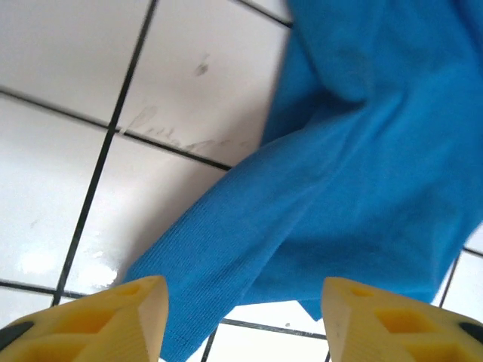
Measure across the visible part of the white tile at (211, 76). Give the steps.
Physical size ≈ 8.1 cm
Endpoints: (142, 54), (270, 96)
Size in pixels = sqrt((270 - 142)^2 + (96 - 54)^2) = 135 px
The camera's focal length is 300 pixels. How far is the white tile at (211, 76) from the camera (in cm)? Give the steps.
Distance = focal length * physical size / size in pixels = 300 * 8.1 / 135 = 18.0 cm
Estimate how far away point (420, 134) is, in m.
0.227
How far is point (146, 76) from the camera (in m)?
0.171
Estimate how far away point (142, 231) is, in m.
0.181
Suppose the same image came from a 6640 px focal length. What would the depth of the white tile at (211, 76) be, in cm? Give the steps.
Distance = focal length * physical size / size in pixels = 6640 * 8.1 / 135 = 398.4 cm
